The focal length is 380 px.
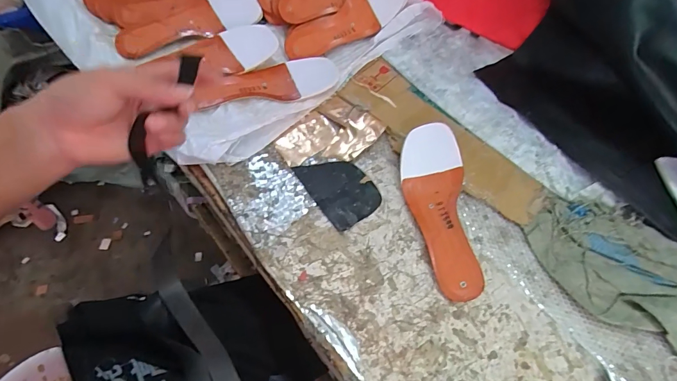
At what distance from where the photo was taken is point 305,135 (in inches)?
21.24

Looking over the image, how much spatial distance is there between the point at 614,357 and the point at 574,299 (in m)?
0.065

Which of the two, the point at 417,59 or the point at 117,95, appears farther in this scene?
the point at 417,59

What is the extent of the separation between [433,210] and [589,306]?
0.201 m

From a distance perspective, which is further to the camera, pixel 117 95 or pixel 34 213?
pixel 34 213

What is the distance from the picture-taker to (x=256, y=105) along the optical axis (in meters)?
0.558

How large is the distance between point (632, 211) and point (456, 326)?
27.8 cm

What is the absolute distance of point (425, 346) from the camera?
0.398 m

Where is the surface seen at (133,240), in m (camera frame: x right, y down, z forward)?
(-0.667, 0.164, 1.227)

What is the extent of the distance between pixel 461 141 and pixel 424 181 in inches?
3.45

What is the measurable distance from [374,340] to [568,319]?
0.219m

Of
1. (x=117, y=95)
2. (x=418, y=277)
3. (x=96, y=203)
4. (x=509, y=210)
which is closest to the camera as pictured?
(x=117, y=95)

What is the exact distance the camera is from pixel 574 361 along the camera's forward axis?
0.397 meters

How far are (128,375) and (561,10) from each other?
0.700m

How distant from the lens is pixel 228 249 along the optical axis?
106.5 cm

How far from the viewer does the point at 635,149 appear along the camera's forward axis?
509 millimetres

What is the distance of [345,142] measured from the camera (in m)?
0.532

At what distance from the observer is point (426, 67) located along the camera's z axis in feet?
1.965

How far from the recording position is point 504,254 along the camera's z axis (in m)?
0.457

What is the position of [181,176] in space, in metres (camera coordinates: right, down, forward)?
(-0.472, -0.043, 1.134)

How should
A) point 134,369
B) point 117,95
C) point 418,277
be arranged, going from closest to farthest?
point 117,95 < point 134,369 < point 418,277

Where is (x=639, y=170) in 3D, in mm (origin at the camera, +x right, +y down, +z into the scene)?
(404, -26, 506)

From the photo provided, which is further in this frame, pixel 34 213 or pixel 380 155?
pixel 34 213
